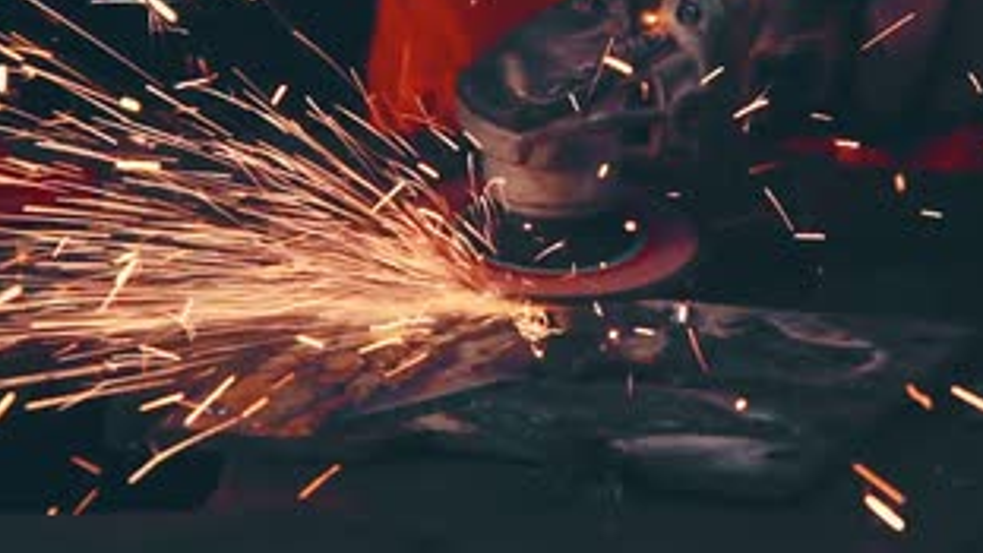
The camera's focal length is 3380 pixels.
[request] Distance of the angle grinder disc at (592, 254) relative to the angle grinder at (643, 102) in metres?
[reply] 0.07 metres
